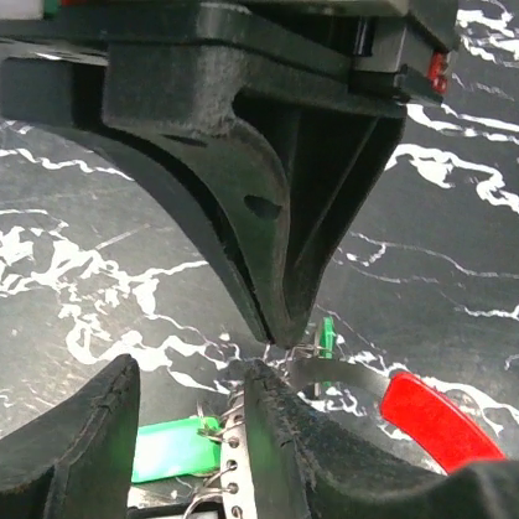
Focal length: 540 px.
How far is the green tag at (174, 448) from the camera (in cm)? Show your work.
Actual span ≈ 2.2 cm
Opposite edges: (170, 421), (178, 475)
Apparent span = √((178 − 170)² + (475 − 421)²) = 55 px
Depth = focal length × actual span / apparent span = 540 × 2.2 / 55 = 21.6 cm
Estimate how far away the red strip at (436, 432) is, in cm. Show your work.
Actual span ≈ 1.6 cm
Opposite edges: (424, 447), (457, 408)
Apparent span = √((457 − 424)² + (447 − 408)²) = 51 px
Depth = focal length × actual span / apparent span = 540 × 1.6 / 51 = 16.9 cm
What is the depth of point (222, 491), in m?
0.189
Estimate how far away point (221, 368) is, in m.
0.239
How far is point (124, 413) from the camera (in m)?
0.114
